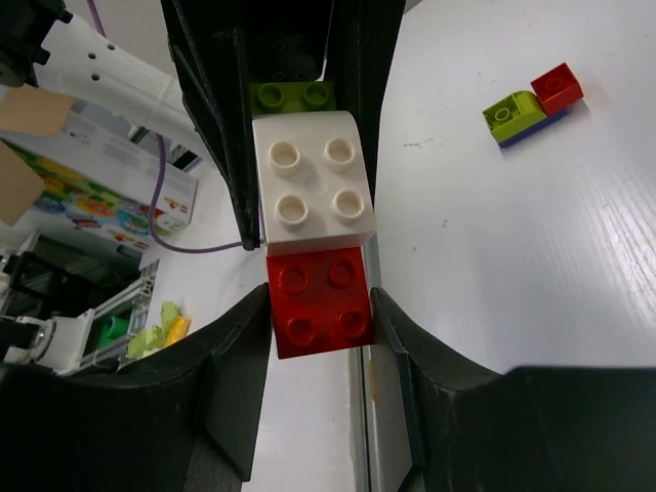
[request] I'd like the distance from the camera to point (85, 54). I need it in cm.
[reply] 37.9 cm
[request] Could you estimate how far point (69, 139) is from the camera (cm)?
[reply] 67.1 cm
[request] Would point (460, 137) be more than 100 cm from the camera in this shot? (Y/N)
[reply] N
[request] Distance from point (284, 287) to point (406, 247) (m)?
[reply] 0.319 m
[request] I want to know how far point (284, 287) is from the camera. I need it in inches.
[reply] 4.9 in
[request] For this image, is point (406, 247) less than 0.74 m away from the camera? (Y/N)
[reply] Y
